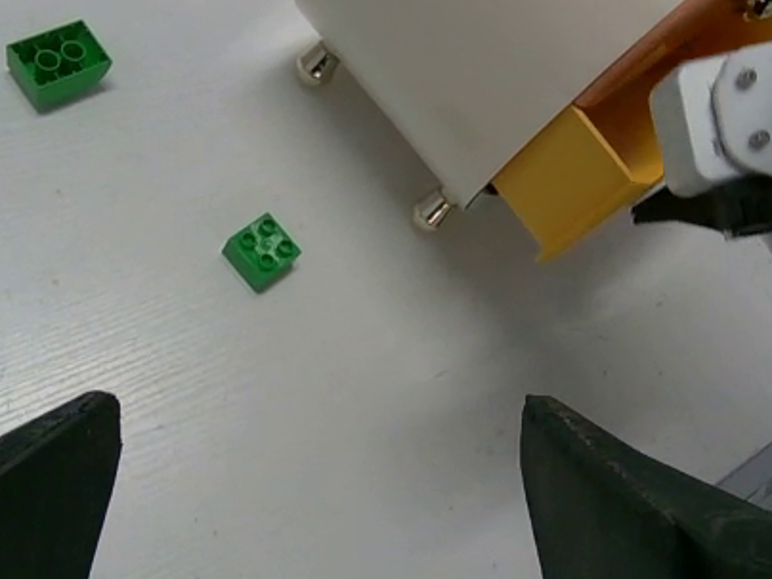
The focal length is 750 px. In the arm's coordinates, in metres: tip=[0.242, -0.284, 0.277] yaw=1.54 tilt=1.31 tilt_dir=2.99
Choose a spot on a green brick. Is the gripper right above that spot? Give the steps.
Green brick: pixel (62, 62)
Spot straight below the gripper: (126, 550)
Gap right in the image ≈ -0.070 m
Gap up in the image ≈ 0.264 m
Image right, in the arm's axes = (cos(yaw), sin(yaw)) = (cos(1.54), sin(1.54)) = (0.031, 1.000)
Image up, in the arm's axes = (-sin(yaw), cos(yaw)) = (-1.000, 0.031)
Move = gap right × image right + gap up × image up = -0.070 × (0.031, 1.000) + 0.264 × (-1.000, 0.031) = (-0.266, -0.062) m
New position = tip + move = (0.242, -0.284) + (-0.266, -0.062) = (-0.024, -0.346) m
Distance to move = √((-0.266)² + (-0.062)²) = 0.273 m
Lined up (within 0.02 m)? 0.273 ≥ 0.02, so no
